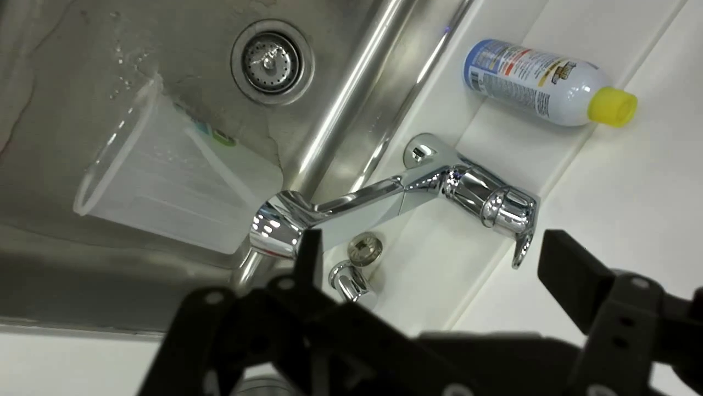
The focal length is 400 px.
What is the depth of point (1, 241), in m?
0.515
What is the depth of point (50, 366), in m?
0.461
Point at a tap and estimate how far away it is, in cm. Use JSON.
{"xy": [442, 175], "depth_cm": 45.7}
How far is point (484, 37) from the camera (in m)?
0.515
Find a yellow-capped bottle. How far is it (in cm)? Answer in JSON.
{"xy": [552, 84], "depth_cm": 41.2}
